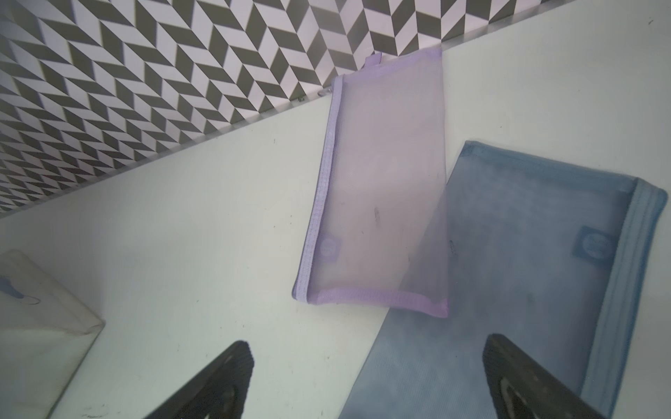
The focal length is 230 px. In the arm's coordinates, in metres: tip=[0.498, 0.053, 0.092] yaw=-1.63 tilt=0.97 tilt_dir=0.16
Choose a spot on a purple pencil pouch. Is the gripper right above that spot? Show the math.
Purple pencil pouch: pixel (377, 188)
Going straight down, the gripper lands at: (386, 351)
Offset right in the image ≈ 0.000 m
Offset up in the image ≈ 0.117 m
Image right, in the arm's axes = (cos(yaw), sin(yaw)) = (cos(-1.63), sin(-1.63)) = (-0.059, -0.998)
Image up, in the arm's axes = (-sin(yaw), cos(yaw)) = (0.998, -0.059)
Move = offset right × image right + offset up × image up = 0.000 × (-0.059, -0.998) + 0.117 × (0.998, -0.059) = (0.117, -0.007) m
Target = tip + move = (0.498, 0.053) + (0.117, -0.007) = (0.615, 0.046) m
Length of the move = √(0.117² + (-0.007)²) = 0.117 m
Lined up (within 0.02 m)? 0.117 ≥ 0.02, so no
